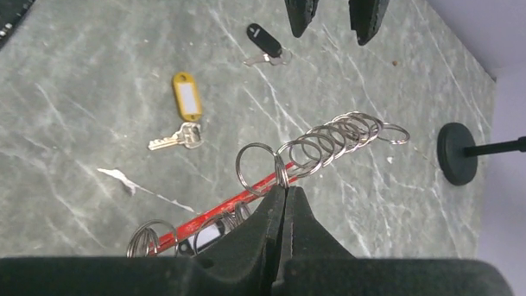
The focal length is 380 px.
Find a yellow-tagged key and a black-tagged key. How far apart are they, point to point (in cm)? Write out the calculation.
Yellow-tagged key: pixel (182, 81), depth ≈ 36.2 cm
Black-tagged key: pixel (259, 36), depth ≈ 42.7 cm
Offset across the image ≈ 9.2 cm
Depth offset = 42.7 - 36.2 = 6.5 cm
Distance = √(offset across the image² + depth offset²) = √(9.2² + 6.5²) = 11.3 cm
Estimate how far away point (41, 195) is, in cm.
28.2
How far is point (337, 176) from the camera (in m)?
0.476
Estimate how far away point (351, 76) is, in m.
0.518
